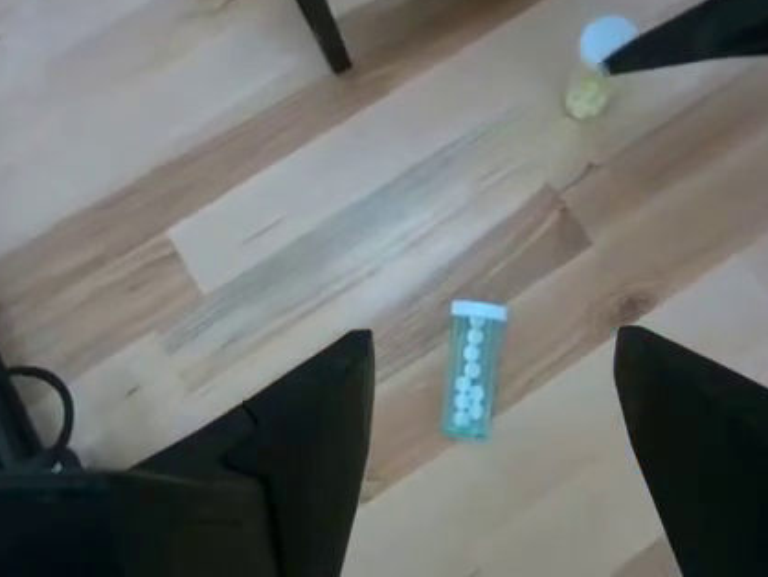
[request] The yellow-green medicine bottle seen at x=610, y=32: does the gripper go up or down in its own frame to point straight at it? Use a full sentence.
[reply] In the gripper's frame, the vertical direction toward the yellow-green medicine bottle seen at x=610, y=32 is up.
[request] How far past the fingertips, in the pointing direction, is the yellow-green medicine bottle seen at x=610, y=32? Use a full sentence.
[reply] Along where the gripper points, the separation between its tips and the yellow-green medicine bottle seen at x=610, y=32 is 189 mm.
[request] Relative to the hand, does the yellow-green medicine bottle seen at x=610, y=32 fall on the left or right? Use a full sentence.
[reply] Aligning the TCP with the yellow-green medicine bottle seen at x=610, y=32 requires a shift to the right.
